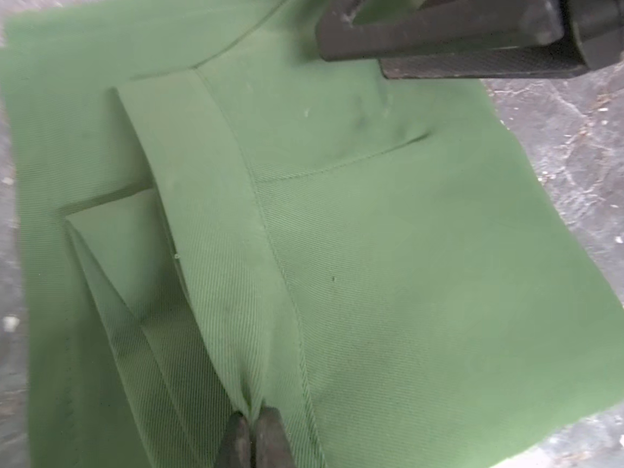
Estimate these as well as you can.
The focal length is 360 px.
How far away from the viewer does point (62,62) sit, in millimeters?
About 174mm

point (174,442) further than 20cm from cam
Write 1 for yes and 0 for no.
0

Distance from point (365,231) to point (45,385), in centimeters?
About 14.4cm

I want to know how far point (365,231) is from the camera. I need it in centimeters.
About 15.6cm

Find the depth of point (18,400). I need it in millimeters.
About 137mm

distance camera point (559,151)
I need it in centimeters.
About 20.7cm

